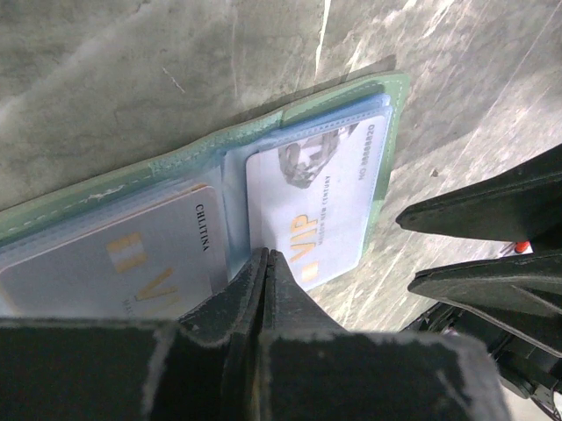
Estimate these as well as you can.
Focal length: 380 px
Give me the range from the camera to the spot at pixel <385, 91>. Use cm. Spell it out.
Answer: Fifteen centimetres
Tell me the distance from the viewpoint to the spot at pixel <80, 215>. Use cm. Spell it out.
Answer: Nine centimetres
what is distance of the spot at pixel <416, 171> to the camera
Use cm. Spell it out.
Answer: Twenty-one centimetres
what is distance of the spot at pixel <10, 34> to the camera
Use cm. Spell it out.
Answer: Seven centimetres
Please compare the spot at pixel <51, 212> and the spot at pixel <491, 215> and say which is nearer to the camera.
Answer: The spot at pixel <51, 212>
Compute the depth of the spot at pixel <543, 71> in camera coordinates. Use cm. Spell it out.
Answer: Twenty-five centimetres
